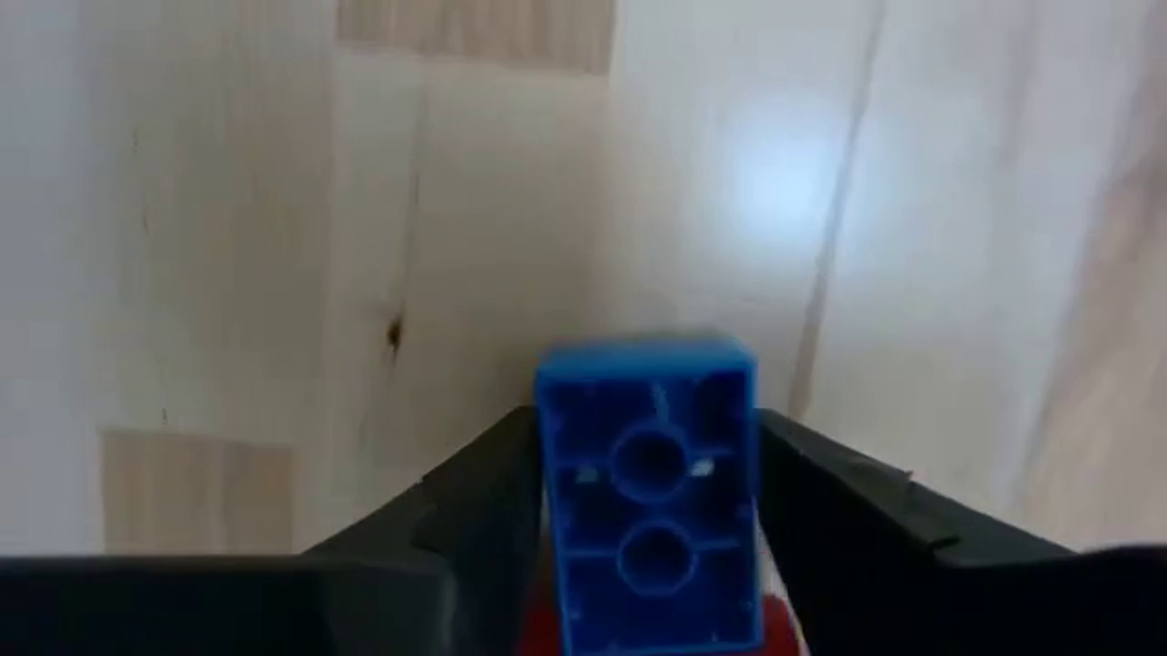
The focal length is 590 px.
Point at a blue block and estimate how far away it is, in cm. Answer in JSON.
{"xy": [646, 399], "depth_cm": 9.0}
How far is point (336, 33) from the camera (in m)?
0.102
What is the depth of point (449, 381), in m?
0.114
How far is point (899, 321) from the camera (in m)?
0.109
